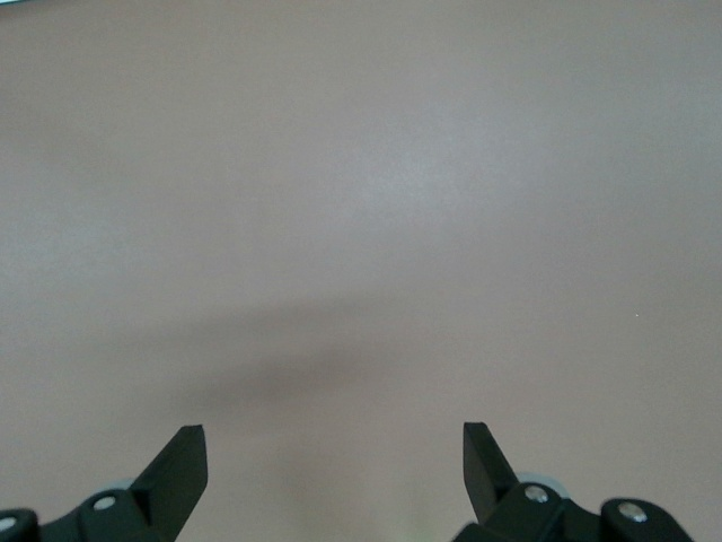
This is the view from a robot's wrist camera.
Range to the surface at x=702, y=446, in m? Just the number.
0.661

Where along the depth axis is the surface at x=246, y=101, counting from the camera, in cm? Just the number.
62.5

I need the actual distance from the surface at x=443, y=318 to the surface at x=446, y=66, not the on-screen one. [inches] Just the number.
14.3

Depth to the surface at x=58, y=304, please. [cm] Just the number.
65.6

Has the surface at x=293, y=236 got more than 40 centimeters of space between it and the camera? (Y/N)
Y

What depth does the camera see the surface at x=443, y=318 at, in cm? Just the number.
65.1

